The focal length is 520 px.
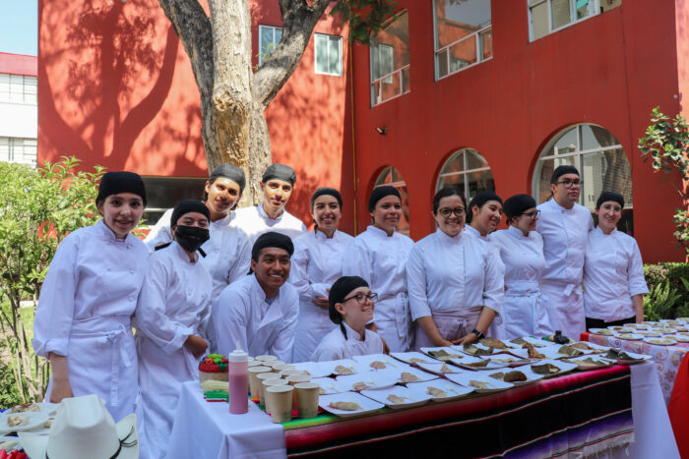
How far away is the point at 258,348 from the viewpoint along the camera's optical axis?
2953 millimetres

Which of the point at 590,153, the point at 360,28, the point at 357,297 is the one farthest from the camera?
the point at 360,28

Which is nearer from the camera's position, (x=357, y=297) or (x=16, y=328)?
(x=357, y=297)

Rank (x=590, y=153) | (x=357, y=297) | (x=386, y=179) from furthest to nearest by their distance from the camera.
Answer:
(x=386, y=179)
(x=590, y=153)
(x=357, y=297)

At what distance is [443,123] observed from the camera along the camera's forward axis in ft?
34.3

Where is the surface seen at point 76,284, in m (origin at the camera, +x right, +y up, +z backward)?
(-1.32, -0.27, -2.56)

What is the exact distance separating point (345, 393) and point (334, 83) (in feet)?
37.6

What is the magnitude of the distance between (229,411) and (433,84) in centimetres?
978

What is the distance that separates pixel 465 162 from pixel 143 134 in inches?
262

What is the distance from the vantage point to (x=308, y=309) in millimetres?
3748

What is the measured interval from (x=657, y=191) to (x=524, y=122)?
263 cm

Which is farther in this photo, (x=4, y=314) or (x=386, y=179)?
(x=386, y=179)

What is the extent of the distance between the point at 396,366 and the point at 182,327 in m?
1.18

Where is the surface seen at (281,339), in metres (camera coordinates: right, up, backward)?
(-0.37, -0.64, -3.01)

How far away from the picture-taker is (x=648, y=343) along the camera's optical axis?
314cm

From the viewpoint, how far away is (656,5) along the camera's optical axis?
6.80 metres

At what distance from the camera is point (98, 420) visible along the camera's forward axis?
1659 millimetres

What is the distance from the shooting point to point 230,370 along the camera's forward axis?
193 centimetres

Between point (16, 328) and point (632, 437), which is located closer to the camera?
point (632, 437)

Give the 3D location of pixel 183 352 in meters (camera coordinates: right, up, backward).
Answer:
(-0.89, -0.68, -2.87)

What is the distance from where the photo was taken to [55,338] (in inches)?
97.3

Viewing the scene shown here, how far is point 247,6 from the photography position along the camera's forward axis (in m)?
6.63

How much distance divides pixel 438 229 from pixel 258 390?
76.7 inches
